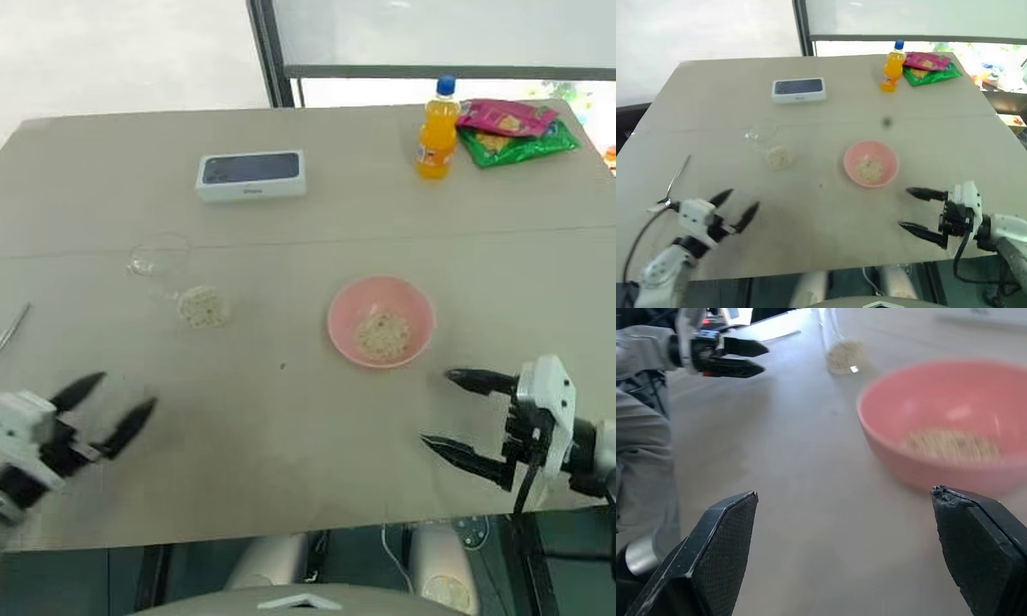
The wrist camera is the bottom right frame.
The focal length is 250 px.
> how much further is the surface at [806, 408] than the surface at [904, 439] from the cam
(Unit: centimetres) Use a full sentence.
Relative to the surface at [904, 439], the surface at [806, 408] is further back by 9.9 cm.
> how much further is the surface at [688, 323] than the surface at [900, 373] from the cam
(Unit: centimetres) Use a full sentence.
Relative to the surface at [900, 373], the surface at [688, 323] is further back by 14.3 cm.
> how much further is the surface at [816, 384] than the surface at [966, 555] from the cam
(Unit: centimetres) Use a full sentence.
Relative to the surface at [966, 555], the surface at [816, 384] is further back by 28.4 cm.
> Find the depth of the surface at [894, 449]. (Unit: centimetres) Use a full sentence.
The surface at [894, 449] sits 15.2 cm from the camera.
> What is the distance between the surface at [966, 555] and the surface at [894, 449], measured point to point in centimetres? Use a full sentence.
The Euclidean distance from the surface at [966, 555] to the surface at [894, 449] measures 8.5 cm.
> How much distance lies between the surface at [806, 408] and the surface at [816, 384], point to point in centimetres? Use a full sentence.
The distance of the surface at [806, 408] from the surface at [816, 384] is about 6.0 cm.
